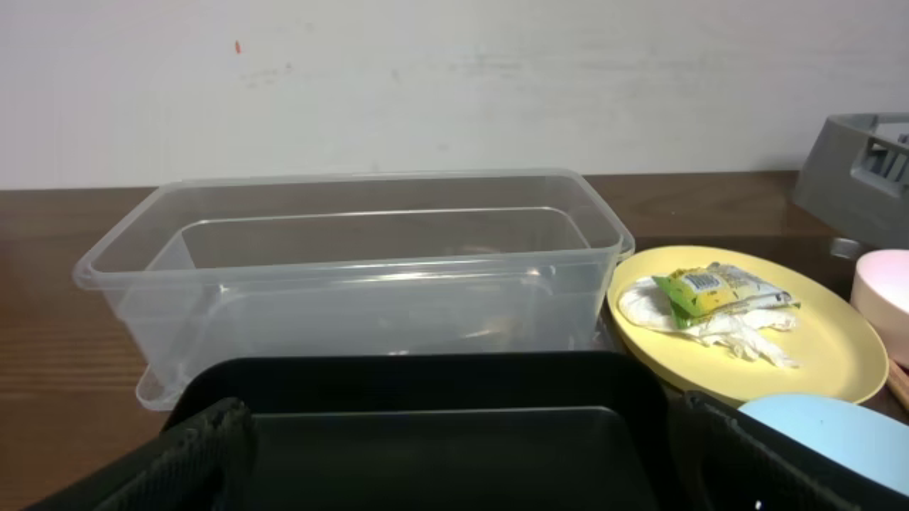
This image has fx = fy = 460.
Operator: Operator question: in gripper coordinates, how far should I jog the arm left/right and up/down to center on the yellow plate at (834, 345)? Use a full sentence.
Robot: The alignment correction needed for the yellow plate at (834, 345) in the gripper frame is 27.5 cm right and 13.3 cm down.
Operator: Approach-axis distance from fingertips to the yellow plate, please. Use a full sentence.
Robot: Along the tool axis, the yellow plate sits beyond the tool tip by 20.0 cm.
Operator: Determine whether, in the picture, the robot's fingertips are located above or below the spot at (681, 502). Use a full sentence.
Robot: In the picture, the robot's fingertips are above the spot at (681, 502).
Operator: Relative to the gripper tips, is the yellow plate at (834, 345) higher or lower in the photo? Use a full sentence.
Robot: The yellow plate at (834, 345) is higher in the photo.
